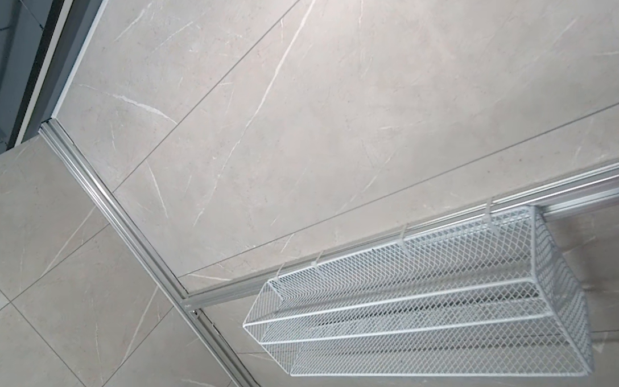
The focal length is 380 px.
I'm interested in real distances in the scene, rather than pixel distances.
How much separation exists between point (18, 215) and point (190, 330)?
468 mm

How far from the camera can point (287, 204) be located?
2.061ft

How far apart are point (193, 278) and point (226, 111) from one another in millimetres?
453

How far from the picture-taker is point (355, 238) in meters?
0.60

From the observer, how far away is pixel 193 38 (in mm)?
547

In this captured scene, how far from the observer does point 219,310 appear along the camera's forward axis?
893mm

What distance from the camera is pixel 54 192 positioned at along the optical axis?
788 millimetres

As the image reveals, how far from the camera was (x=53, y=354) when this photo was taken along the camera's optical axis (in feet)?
2.26

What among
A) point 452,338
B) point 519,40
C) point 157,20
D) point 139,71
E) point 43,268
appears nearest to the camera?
point 519,40

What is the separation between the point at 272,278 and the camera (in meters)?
0.68

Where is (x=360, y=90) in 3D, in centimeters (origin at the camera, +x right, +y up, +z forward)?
(5.6, 11.3, 48.7)

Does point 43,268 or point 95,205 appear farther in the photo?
point 95,205

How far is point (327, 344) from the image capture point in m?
0.66

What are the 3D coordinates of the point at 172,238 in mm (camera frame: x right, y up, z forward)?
(-318, -98, 833)

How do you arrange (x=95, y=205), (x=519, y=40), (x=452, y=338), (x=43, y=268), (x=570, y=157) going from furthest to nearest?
(x=95, y=205) → (x=43, y=268) → (x=452, y=338) → (x=570, y=157) → (x=519, y=40)

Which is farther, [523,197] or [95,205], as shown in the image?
[95,205]

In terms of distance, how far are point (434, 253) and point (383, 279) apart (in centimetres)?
8.6

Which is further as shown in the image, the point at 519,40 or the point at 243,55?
the point at 243,55

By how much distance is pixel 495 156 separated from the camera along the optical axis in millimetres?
467

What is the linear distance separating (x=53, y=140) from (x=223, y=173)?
1.550 ft

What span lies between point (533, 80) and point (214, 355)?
0.86m

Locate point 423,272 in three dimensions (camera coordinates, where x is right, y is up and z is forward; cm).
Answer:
(14.7, -10.2, 54.1)

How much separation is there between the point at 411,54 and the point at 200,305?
70.8 cm
